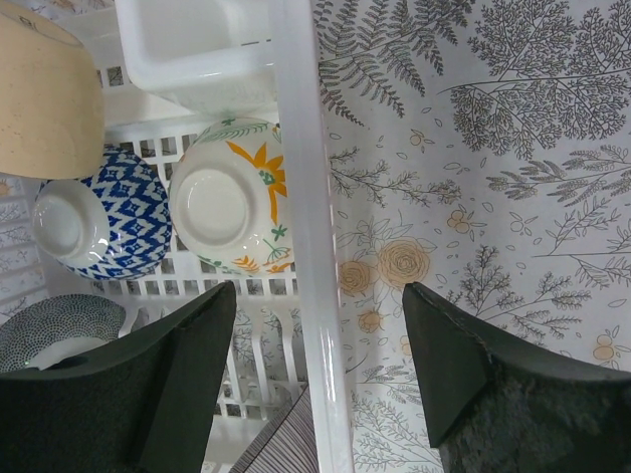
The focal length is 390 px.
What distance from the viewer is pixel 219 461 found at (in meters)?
0.382

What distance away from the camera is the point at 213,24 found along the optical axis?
0.906ft

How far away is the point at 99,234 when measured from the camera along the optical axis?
0.296 metres

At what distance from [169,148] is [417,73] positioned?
203mm

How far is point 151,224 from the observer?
0.313 metres

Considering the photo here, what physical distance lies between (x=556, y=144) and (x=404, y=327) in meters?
0.173

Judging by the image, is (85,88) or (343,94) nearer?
(85,88)

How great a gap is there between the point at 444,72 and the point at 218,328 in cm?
23.8

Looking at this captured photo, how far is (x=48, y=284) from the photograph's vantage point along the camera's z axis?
362 millimetres

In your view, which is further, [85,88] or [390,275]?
[390,275]

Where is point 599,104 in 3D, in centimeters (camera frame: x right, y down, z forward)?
(18.6, -8.6, 25.3)

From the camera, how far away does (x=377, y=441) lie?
0.342 metres

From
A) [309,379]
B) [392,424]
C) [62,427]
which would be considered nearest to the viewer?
[62,427]

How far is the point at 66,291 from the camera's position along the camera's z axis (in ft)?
1.205

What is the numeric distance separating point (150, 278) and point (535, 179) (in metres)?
0.322

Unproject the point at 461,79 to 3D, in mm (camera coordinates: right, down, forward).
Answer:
(101, -109, 270)

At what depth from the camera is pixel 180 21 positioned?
0.766 ft

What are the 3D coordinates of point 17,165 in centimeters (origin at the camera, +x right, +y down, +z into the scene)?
(-15.7, -3.8, 20.7)

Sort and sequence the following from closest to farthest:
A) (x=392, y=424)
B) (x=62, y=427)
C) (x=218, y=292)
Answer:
1. (x=62, y=427)
2. (x=218, y=292)
3. (x=392, y=424)

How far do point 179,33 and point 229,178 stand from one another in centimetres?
8.9

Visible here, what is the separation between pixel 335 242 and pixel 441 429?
21.7 centimetres

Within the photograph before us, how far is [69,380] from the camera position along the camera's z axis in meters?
0.059

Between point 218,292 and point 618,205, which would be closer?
point 218,292
